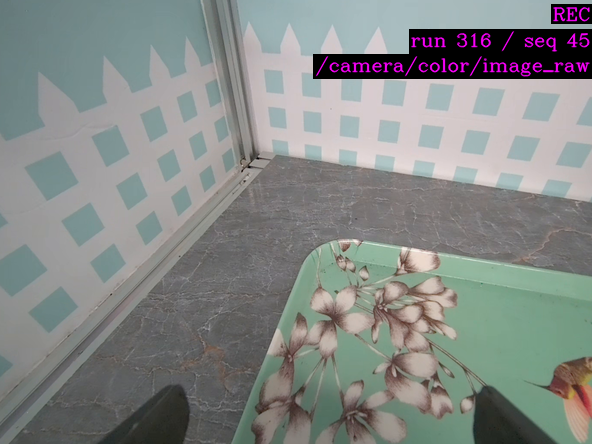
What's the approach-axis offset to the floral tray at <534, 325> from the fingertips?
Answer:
11.6 cm
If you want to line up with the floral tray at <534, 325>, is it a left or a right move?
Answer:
right
